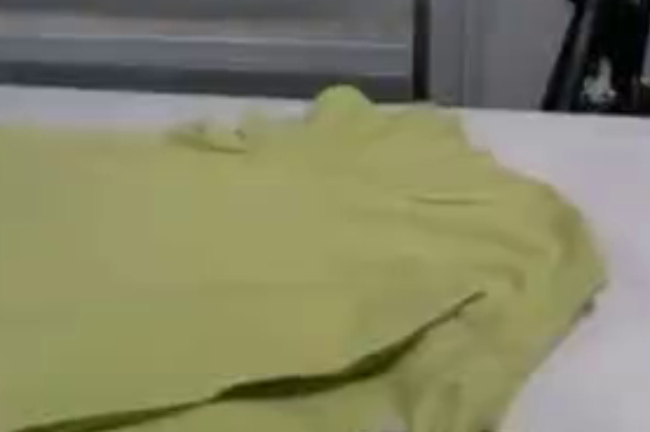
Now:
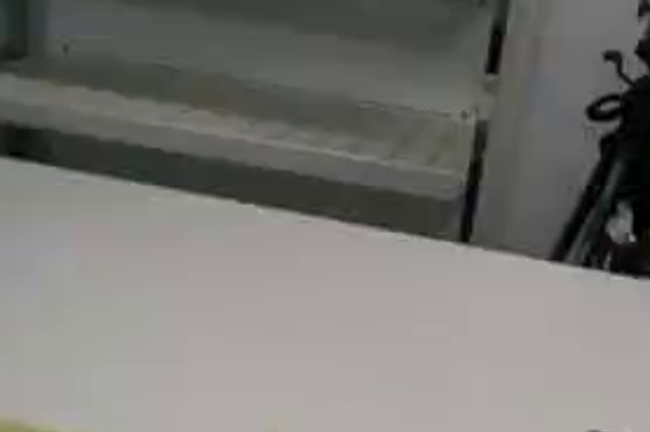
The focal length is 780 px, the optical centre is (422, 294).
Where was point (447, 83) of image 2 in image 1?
out of view
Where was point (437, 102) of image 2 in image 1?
out of view
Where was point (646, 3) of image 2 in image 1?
out of view
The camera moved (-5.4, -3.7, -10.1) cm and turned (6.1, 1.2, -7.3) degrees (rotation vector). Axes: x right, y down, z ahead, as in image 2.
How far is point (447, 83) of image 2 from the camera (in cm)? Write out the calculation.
Match in image 1: out of view, so can't triangulate
Depth ≈ 139.3 cm
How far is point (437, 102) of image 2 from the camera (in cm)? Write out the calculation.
Match in image 1: out of view, so can't triangulate
Depth ≈ 140.5 cm
